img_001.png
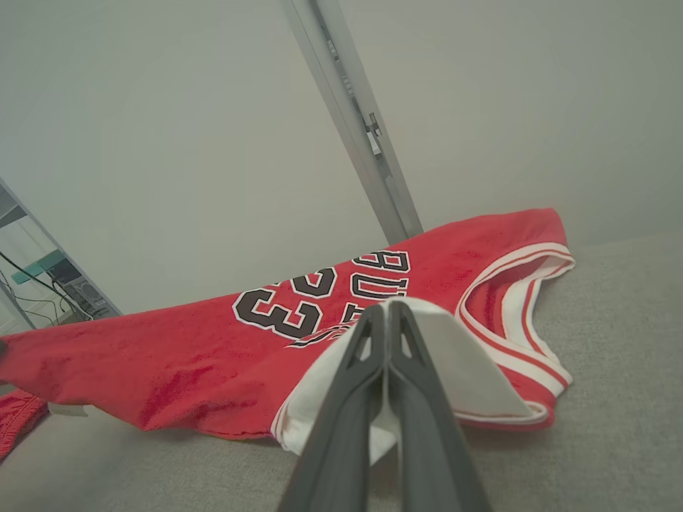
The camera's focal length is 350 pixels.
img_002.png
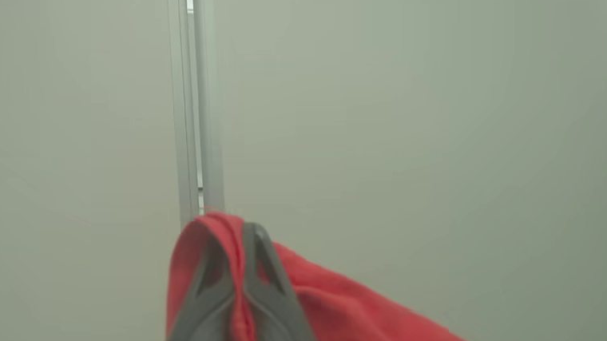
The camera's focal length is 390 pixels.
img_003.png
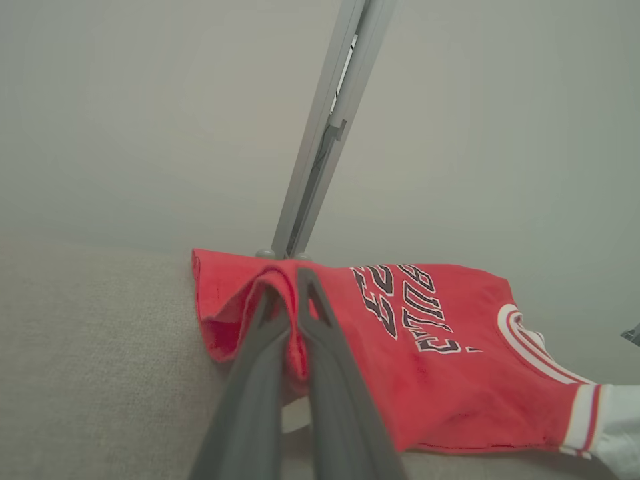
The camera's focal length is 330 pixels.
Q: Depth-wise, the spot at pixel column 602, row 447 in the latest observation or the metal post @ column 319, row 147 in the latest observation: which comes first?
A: The spot at pixel column 602, row 447 in the latest observation.
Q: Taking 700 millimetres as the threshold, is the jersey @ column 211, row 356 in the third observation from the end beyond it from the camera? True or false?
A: False.
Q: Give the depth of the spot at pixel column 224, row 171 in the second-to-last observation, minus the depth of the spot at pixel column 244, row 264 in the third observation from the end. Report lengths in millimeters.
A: -190 millimetres.
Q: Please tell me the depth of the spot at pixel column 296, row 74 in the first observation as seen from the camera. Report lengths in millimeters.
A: 540 millimetres.
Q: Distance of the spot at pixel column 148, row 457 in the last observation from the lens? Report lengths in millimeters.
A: 156 millimetres.
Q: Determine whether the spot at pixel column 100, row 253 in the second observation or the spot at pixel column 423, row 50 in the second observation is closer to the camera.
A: The spot at pixel column 100, row 253 in the second observation.
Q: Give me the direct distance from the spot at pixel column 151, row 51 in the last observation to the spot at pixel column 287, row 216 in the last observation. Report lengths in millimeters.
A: 322 millimetres.
